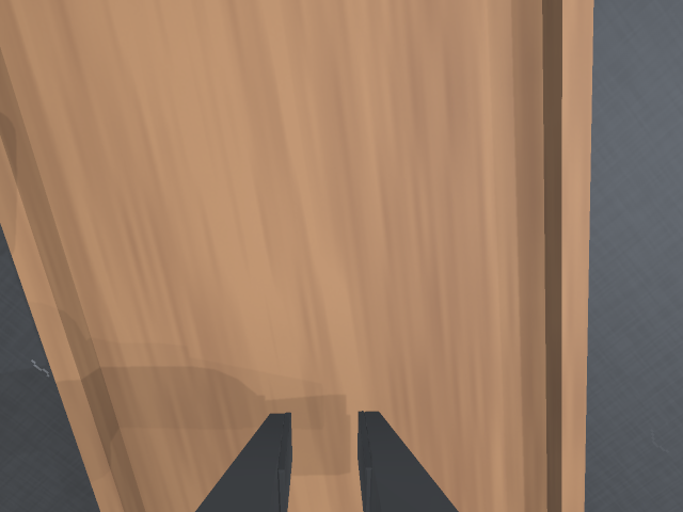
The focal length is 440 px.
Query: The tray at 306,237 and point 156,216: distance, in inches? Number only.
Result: 1.6
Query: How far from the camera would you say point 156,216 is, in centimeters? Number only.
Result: 12.0
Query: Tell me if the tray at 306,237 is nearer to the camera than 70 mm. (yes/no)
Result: No.
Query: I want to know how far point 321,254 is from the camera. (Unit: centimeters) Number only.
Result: 12.4
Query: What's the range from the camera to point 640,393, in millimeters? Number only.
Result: 141
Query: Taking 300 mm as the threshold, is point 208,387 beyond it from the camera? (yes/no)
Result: No.
